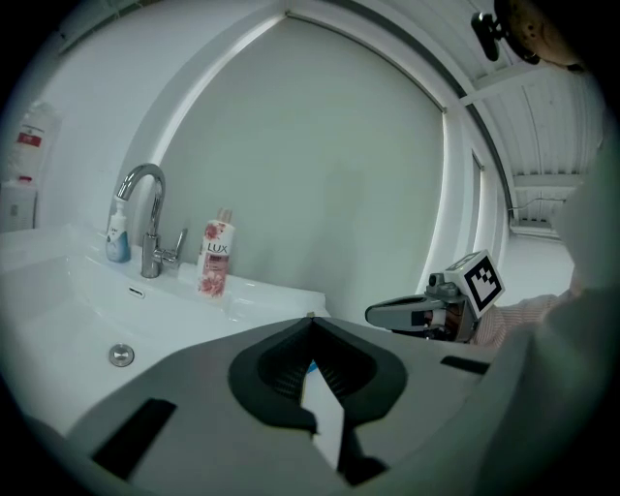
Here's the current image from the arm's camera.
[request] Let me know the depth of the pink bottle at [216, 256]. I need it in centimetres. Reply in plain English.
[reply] 29cm or so.
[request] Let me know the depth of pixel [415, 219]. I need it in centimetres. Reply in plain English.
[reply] 75cm or so.
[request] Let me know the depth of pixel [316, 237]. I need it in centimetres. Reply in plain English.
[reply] 58cm or so.
